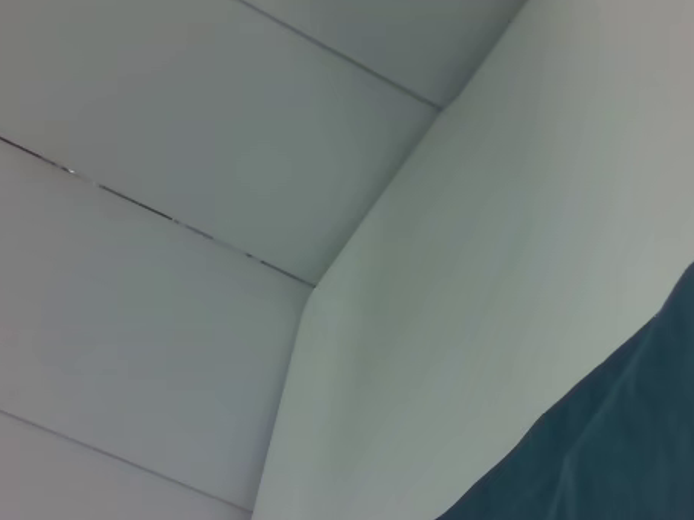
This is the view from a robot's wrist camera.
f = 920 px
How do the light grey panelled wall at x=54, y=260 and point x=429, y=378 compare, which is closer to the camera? Point x=429, y=378.
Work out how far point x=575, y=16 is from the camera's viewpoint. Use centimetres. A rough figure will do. 84 cm.
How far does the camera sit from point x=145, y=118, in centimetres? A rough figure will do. 121 cm.
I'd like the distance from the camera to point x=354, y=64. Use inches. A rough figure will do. 44 in.
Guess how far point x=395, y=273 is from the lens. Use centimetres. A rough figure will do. 101 cm.
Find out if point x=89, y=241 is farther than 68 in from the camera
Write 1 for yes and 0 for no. 0
